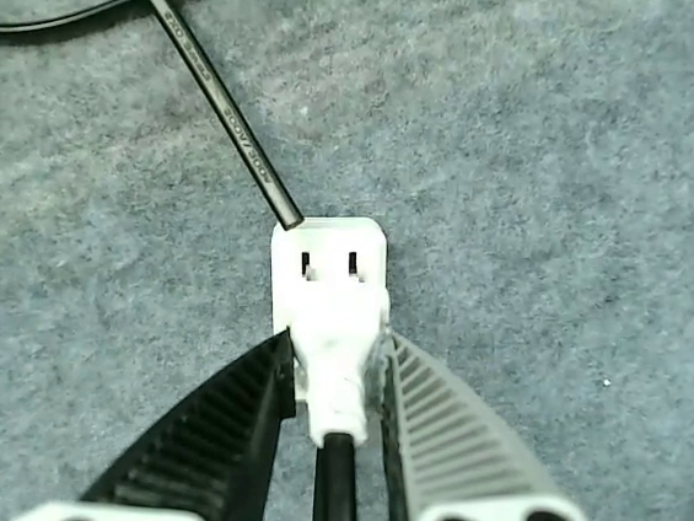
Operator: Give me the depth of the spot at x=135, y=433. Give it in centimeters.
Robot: Close to 17.2 cm.
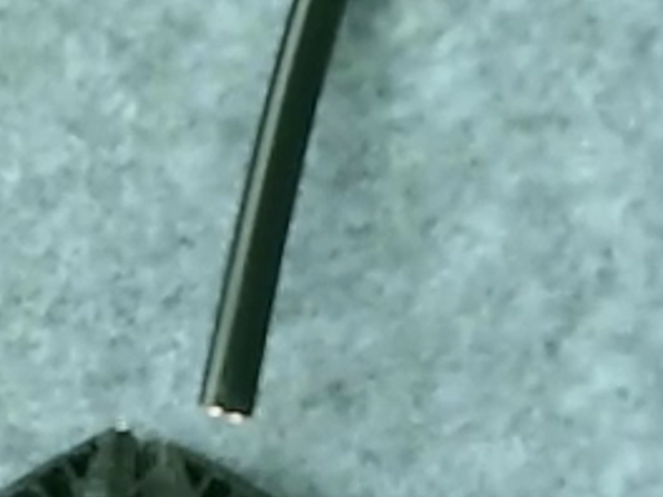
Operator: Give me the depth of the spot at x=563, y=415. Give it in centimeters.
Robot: Close to 12.6 cm.
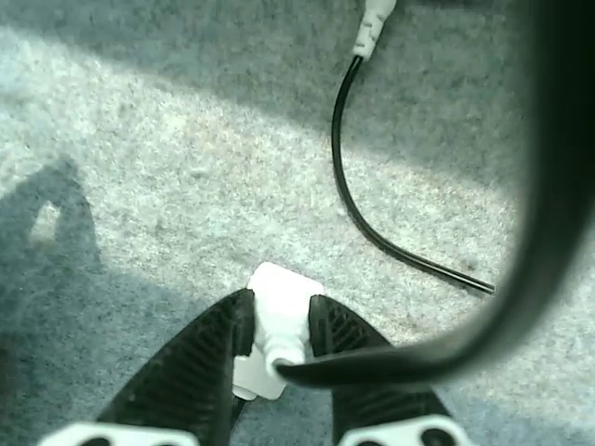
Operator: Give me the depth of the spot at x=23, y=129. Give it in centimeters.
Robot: Close to 16.4 cm.
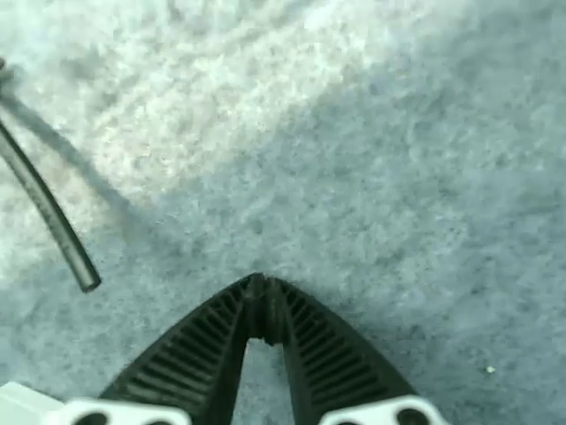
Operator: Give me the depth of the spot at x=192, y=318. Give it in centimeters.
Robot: Close to 10.1 cm.
